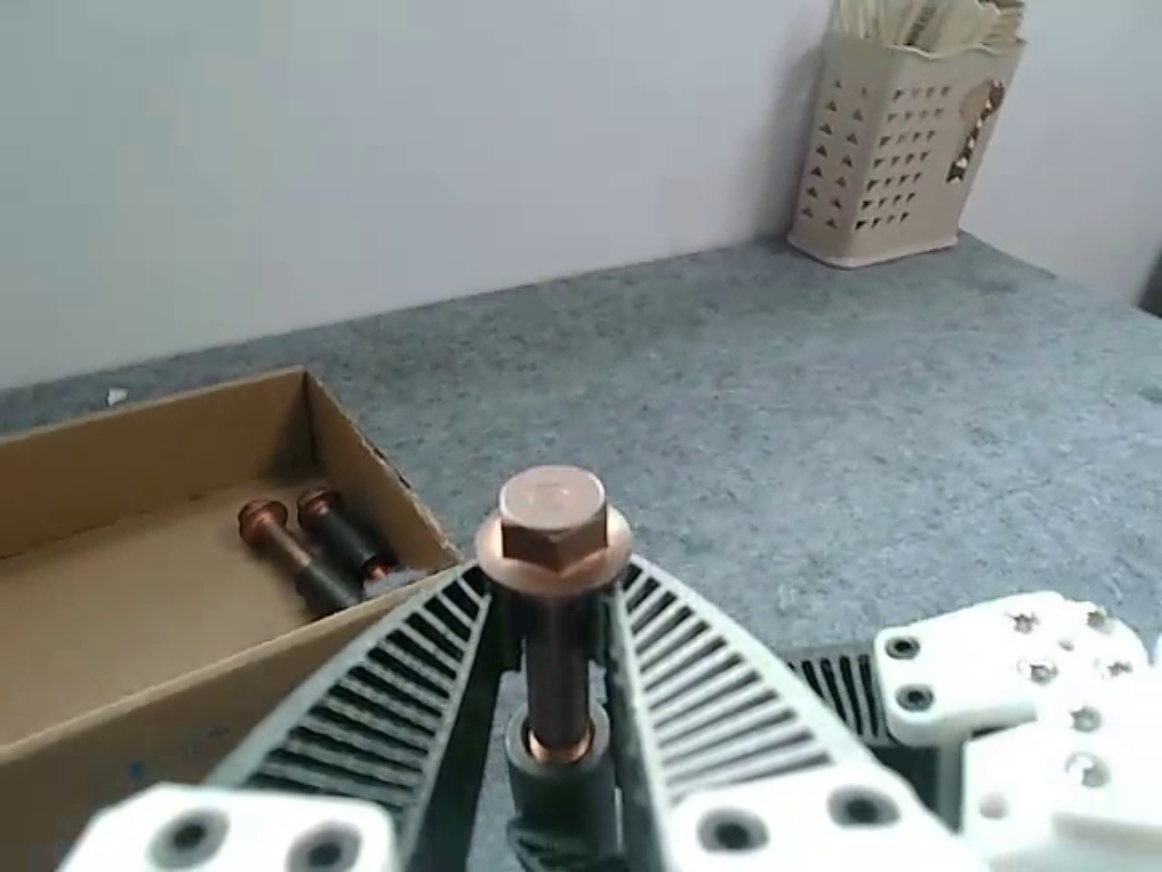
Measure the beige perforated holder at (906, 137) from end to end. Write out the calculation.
Real span ≈ 14.8 cm
Edges: (886, 258), (922, 54)
Span in the image = √((922 - 886)² + (258 - 54)²) = 207 px
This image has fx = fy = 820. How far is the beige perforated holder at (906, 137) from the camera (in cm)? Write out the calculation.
Depth = focal length · real span / span in the image = 820 · 14.8 / 207 = 58.6 cm
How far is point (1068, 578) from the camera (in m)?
0.359
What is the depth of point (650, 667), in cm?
9.8
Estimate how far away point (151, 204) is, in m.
0.417
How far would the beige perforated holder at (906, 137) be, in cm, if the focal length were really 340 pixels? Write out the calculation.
Depth = focal length · real span / span in the image = 340 · 14.8 / 207 = 24.3 cm
